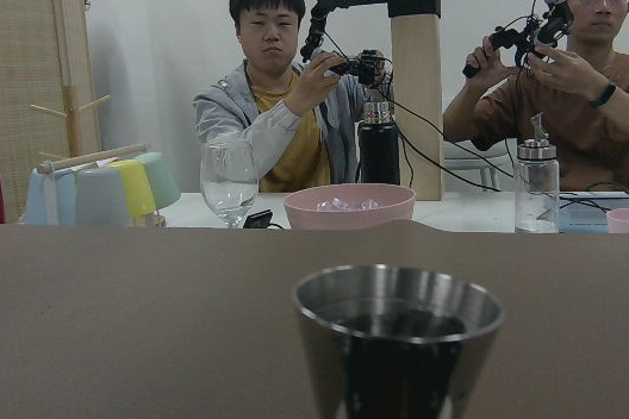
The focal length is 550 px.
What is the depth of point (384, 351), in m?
0.165
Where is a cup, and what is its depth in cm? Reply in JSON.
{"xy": [397, 339], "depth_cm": 16.6}
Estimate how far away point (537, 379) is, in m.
0.297
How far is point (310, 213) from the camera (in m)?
0.736
